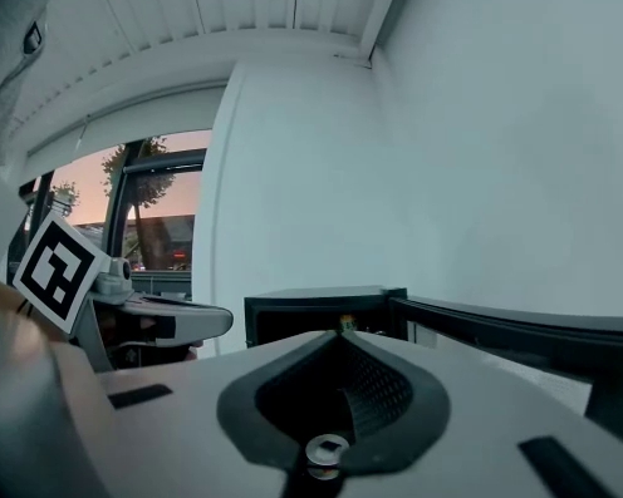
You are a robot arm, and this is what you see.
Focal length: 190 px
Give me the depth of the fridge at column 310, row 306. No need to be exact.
17 in

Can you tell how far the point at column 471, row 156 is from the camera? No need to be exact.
18 in

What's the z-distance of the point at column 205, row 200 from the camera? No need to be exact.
34 in

